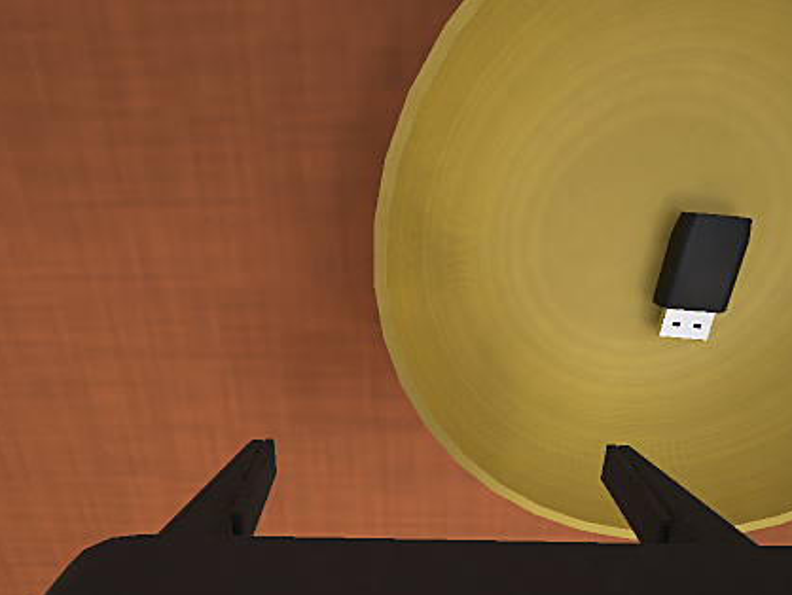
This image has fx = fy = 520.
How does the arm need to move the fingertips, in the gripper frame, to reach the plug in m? right: 0.076 meters, then up: 0.031 meters, then forward: 0.049 meters
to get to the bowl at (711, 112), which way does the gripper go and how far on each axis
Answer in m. right: 0.074 meters, then up: 0.072 meters, then forward: 0.057 meters
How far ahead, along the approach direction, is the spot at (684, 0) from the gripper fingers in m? 0.049 meters
